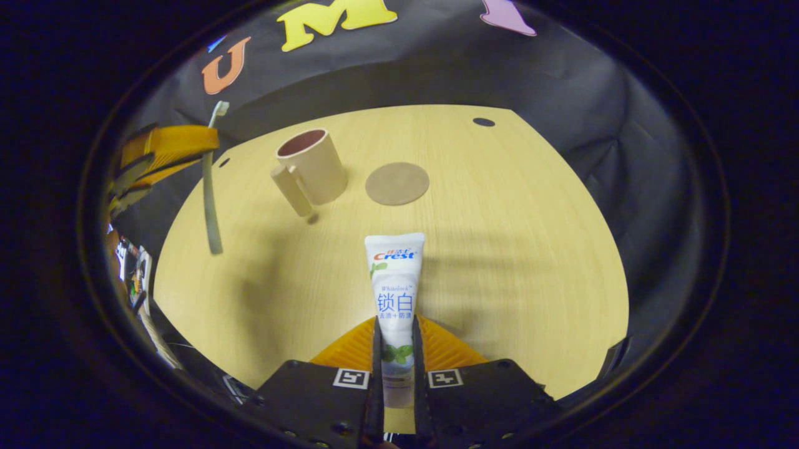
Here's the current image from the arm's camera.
1. In a camera frame with z pointing forward, is the z-offset from the beige cup to the toothpaste positive or negative?
negative
2. Suppose a depth sensor read the toothpaste as exactly as far away as the beige cup, and the reading for the beige cup was accurate. Was the reading for the toothpaste too high or too low?
too high
